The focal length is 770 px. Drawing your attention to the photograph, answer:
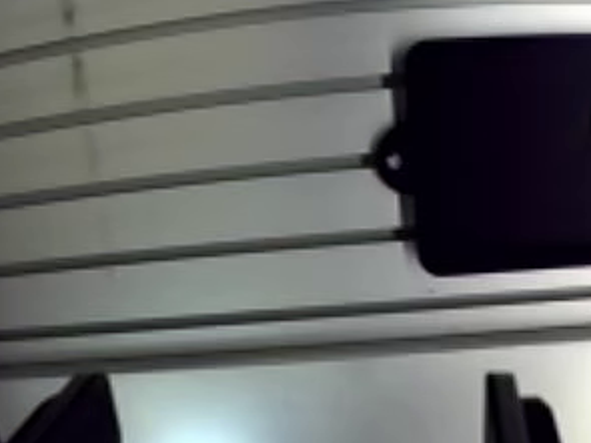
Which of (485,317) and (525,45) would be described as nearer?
(525,45)

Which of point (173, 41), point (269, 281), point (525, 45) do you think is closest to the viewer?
point (525, 45)

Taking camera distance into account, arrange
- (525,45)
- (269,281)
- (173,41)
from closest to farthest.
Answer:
1. (525,45)
2. (173,41)
3. (269,281)

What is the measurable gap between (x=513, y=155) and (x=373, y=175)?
9.0cm

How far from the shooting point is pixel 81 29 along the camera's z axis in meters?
0.494

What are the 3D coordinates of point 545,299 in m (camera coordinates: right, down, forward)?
(0.169, 0.052, 0.499)

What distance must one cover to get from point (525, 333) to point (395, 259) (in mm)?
105

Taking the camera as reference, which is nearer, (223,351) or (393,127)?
(393,127)

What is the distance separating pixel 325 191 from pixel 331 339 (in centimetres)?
10.4

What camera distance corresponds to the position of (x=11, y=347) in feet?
1.836

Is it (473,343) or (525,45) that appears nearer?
(525,45)

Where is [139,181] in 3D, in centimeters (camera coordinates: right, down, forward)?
(-10.7, -2.8, 51.9)

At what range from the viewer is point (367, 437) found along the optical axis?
528 millimetres

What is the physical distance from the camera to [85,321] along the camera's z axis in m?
0.544

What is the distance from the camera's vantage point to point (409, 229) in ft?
1.649

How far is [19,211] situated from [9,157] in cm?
3.9

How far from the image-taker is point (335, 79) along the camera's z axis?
487 mm

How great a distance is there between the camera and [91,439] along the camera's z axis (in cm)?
16.1

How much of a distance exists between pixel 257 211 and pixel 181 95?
93 mm

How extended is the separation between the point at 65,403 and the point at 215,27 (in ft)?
1.223

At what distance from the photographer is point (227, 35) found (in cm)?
48.4

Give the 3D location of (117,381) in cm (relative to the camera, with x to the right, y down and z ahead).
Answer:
(-13.1, 11.2, 53.8)

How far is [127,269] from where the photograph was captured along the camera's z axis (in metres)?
0.531
